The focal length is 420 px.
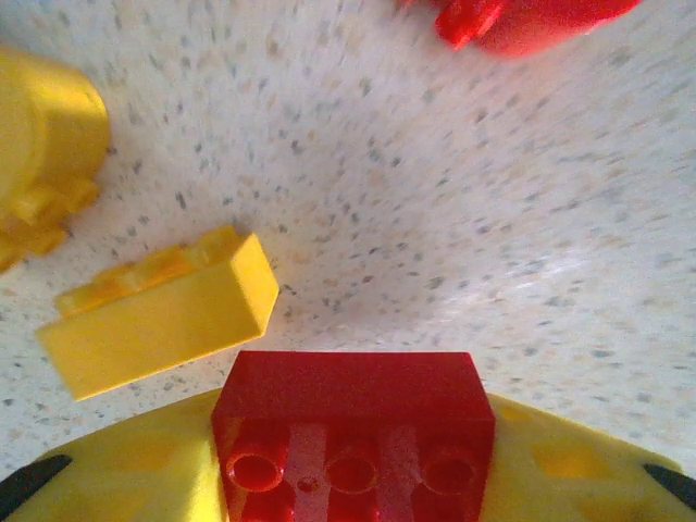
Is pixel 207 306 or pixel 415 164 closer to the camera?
pixel 207 306

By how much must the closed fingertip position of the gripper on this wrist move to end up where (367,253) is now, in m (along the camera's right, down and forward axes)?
(0.004, -0.036, 0.031)

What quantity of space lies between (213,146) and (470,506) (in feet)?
0.336

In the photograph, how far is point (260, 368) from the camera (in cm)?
8.2

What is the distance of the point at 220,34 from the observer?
0.107 metres

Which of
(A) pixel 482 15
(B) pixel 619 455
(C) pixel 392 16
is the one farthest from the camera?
(C) pixel 392 16

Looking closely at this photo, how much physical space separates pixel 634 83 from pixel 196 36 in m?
0.118

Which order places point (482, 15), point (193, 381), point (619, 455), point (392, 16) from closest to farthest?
point (619, 455), point (482, 15), point (392, 16), point (193, 381)

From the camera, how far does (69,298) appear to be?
0.096 meters

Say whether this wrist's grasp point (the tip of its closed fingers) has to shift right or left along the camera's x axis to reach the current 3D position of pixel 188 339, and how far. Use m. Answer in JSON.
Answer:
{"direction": "left", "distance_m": 0.037}

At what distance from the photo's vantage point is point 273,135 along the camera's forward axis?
11.4 cm

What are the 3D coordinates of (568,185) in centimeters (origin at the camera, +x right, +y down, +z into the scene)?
(6.4, -2.2, 12.1)

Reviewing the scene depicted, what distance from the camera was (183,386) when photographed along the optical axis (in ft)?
0.435

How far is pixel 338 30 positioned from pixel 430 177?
45 millimetres

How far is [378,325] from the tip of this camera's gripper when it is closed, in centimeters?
4.1

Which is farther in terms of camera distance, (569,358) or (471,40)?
(569,358)

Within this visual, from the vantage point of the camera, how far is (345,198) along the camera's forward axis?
11.9 centimetres

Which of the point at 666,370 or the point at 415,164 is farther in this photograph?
the point at 666,370

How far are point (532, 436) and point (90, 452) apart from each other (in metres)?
0.070

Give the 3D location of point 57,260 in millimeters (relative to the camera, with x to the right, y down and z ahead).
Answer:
(-84, 0, 120)

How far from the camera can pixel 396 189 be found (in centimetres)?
11.9

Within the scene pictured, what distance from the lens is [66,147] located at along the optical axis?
94mm

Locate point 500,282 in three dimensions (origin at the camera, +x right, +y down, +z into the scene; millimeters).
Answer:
(46, 7, 128)

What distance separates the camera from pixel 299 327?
0.424 ft

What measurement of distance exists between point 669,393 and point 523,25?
0.130 metres

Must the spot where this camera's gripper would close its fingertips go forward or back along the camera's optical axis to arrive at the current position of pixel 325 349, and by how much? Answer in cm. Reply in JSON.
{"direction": "forward", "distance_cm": 3.8}

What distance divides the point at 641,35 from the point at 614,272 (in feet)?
0.217
